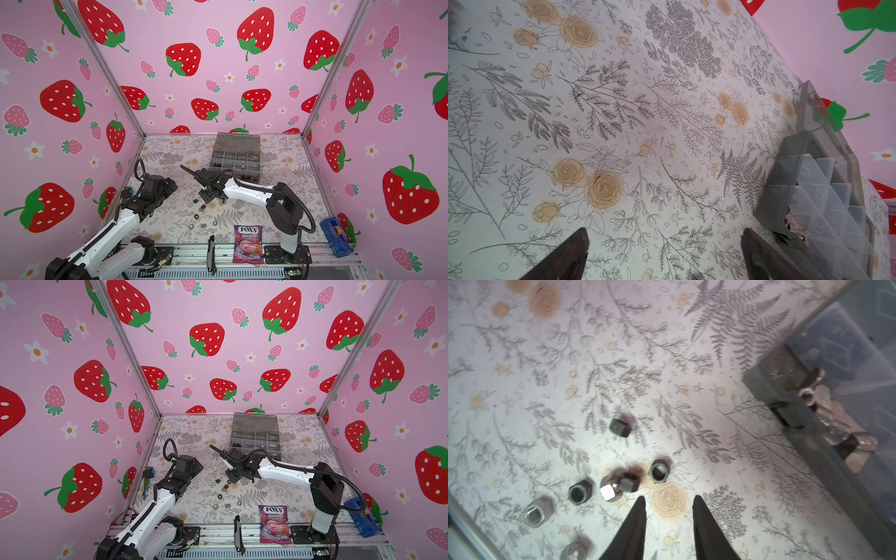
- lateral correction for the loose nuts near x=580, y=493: Left.
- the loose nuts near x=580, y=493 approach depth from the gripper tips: 2.3 in.
